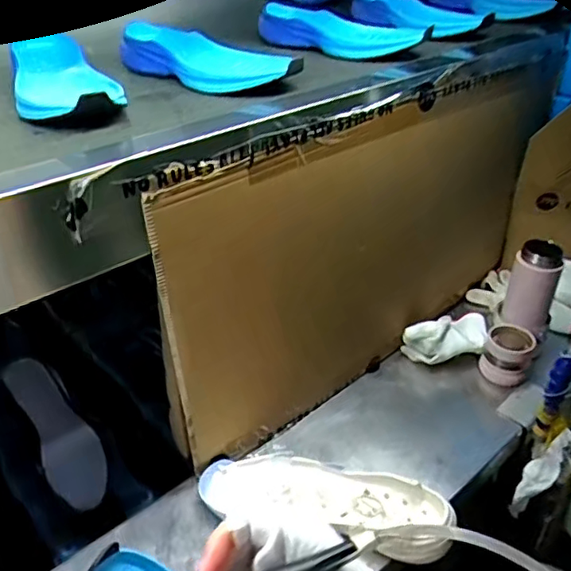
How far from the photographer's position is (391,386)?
92.0cm

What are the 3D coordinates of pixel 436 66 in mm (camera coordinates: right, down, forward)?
(192, -278, 751)

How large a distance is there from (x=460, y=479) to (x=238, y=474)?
0.914 ft

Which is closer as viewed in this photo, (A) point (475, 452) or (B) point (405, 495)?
(B) point (405, 495)

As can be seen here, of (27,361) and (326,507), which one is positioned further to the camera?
(27,361)

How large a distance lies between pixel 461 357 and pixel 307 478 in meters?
0.34

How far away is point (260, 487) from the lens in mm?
699

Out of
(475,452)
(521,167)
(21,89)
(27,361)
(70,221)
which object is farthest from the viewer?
(521,167)

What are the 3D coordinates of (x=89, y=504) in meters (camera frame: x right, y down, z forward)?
(-0.249, 0.279, 0.753)

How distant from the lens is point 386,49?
783 mm

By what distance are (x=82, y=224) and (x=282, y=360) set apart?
1.296 ft

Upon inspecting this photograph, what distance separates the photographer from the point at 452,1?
1.10m

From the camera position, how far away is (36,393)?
2.702 feet

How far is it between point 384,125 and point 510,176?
0.42 m

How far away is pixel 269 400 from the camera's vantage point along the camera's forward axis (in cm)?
79.7

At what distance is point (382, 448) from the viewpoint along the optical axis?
786 mm

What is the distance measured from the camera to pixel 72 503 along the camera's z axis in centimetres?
75.0

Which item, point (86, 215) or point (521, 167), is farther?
point (521, 167)

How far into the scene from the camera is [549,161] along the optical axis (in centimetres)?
96.2

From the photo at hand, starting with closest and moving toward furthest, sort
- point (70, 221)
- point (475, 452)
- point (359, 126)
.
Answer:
point (70, 221), point (359, 126), point (475, 452)

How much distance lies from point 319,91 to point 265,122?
0.348 ft

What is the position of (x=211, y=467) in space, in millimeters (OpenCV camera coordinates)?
(-91, 222, 723)

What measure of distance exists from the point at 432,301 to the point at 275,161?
19.07 inches
